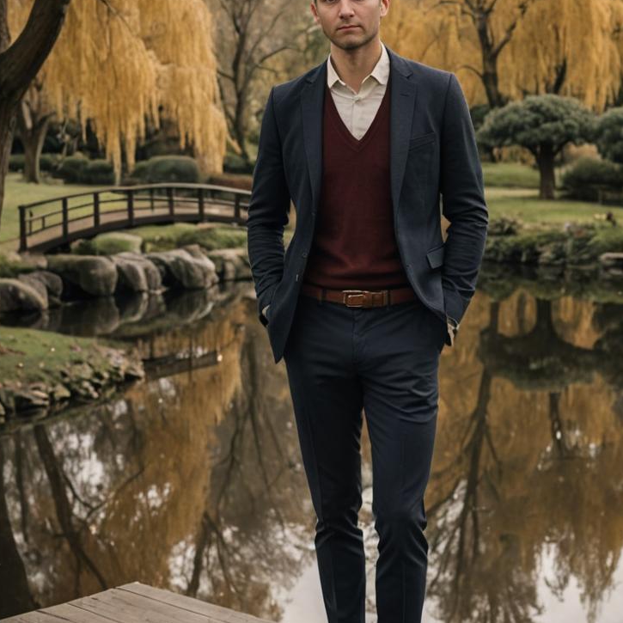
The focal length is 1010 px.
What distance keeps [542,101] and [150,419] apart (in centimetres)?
1643

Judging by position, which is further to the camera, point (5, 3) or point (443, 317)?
point (5, 3)

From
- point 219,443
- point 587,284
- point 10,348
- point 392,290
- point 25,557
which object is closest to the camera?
point 392,290

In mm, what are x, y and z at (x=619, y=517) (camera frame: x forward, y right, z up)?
(5766, 1772, -1185)

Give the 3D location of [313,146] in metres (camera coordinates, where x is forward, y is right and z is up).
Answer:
(2.65, 0.00, 0.43)

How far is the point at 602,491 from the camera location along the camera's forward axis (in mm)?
6213

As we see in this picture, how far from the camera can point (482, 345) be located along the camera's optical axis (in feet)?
37.2

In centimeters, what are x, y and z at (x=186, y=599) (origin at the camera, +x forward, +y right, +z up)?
(374, -47, -107)

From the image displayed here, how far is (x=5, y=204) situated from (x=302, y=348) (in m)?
18.8

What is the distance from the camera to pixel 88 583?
4.89 meters

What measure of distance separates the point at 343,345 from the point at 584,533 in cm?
342

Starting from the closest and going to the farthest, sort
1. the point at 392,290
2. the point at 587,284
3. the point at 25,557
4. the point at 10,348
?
1. the point at 392,290
2. the point at 25,557
3. the point at 10,348
4. the point at 587,284

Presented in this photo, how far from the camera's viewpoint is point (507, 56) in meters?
23.5

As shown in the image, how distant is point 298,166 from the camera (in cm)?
272

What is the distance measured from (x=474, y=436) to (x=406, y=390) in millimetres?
5085

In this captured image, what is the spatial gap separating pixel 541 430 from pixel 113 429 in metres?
3.31

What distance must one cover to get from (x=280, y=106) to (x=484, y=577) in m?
3.03

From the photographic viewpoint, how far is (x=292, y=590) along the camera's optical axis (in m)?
4.88

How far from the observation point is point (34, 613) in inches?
143

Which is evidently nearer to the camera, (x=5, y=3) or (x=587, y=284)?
(x=5, y=3)

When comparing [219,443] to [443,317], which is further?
[219,443]

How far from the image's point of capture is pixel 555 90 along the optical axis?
25.7 metres

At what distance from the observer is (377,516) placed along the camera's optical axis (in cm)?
265
